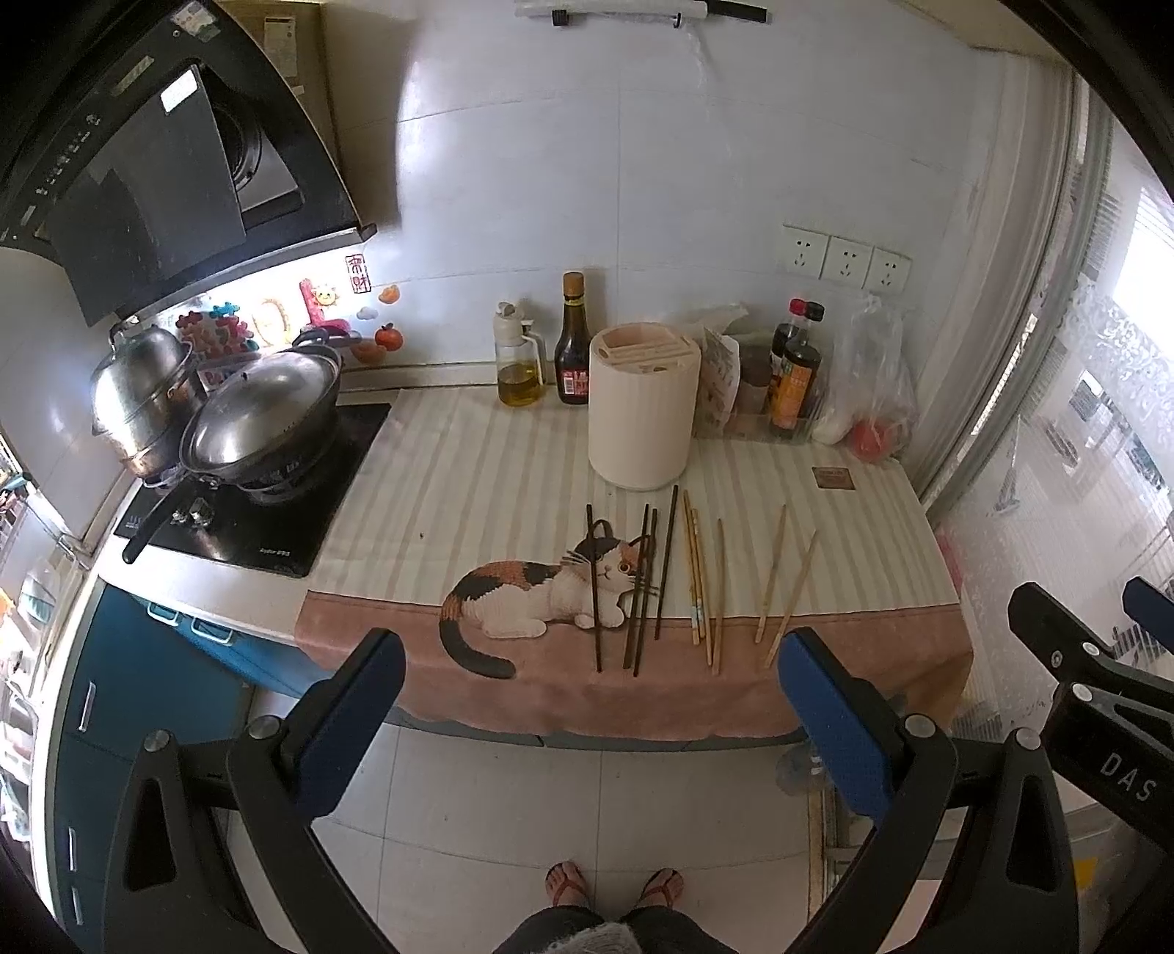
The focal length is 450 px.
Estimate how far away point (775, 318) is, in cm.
69.7
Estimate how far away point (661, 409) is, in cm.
54.2
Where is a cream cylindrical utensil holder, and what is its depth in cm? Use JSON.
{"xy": [646, 369], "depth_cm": 52.1}
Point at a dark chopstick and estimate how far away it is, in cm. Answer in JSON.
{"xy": [674, 485], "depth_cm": 65.3}
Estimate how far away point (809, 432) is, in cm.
70.2
